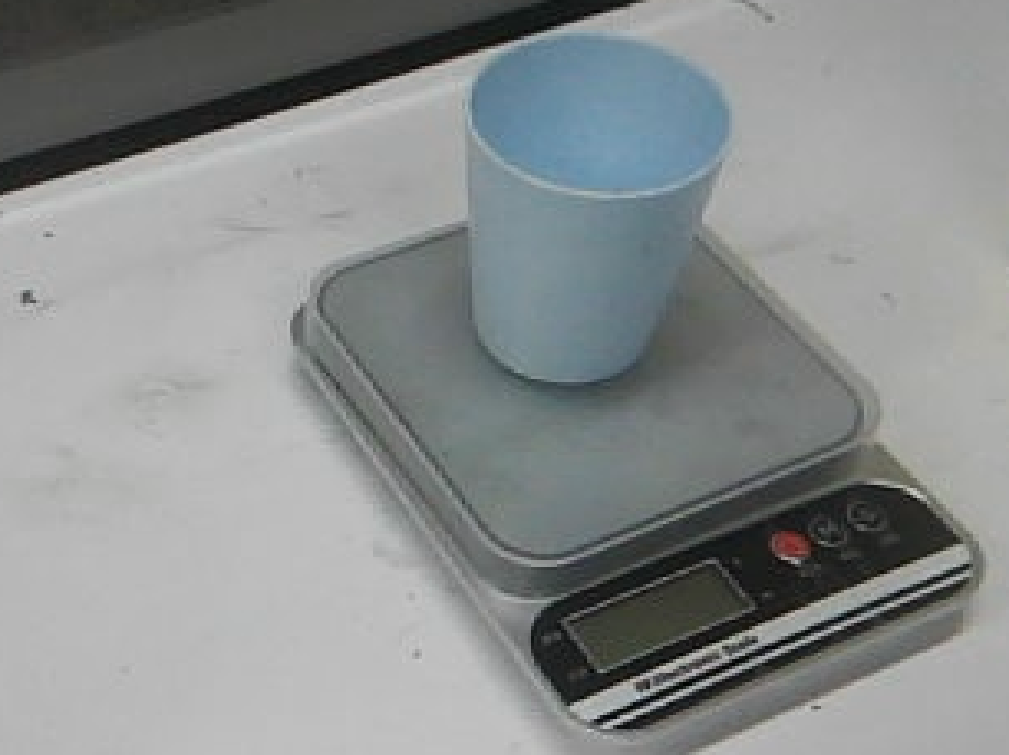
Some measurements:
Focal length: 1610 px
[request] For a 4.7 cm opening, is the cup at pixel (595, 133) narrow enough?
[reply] No.
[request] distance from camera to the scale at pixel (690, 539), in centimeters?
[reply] The camera is 48.3 cm from the scale at pixel (690, 539).
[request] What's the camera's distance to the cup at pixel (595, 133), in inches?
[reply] Close to 19.4 in.
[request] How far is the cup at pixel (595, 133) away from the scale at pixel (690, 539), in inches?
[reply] About 5.0 in apart.
